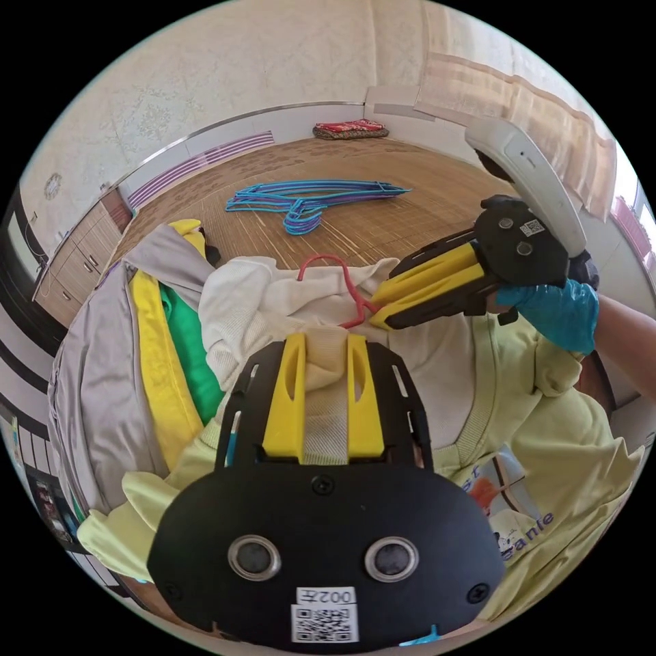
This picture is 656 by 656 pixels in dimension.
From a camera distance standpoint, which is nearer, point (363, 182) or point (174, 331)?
point (174, 331)

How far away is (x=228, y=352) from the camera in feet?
0.500

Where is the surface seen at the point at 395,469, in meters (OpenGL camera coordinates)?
(0.020, -0.042, -0.048)

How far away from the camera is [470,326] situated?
193 mm

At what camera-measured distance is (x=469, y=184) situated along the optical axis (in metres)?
0.532

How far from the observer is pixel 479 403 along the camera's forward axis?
0.152 metres

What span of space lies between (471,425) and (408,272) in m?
0.157

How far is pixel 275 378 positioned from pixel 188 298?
19.9cm

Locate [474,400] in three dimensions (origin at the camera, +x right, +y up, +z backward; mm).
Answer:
(144, -67, -154)

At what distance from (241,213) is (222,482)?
553 mm

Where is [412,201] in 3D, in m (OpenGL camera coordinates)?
(0.211, 0.336, -0.402)

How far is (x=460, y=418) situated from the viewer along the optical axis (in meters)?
0.146

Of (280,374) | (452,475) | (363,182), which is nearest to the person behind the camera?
(280,374)

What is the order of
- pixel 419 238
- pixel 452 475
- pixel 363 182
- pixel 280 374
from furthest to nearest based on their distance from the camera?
pixel 363 182 > pixel 419 238 > pixel 452 475 > pixel 280 374

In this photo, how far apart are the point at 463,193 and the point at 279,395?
2.663 feet

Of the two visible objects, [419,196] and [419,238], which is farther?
[419,196]

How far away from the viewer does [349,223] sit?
34.3 cm

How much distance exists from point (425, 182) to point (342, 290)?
2.039 ft

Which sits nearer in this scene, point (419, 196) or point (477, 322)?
point (477, 322)

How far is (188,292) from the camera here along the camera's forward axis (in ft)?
0.651

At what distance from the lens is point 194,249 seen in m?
0.225

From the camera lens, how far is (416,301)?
0.139 m

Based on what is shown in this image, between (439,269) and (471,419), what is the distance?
0.467ft
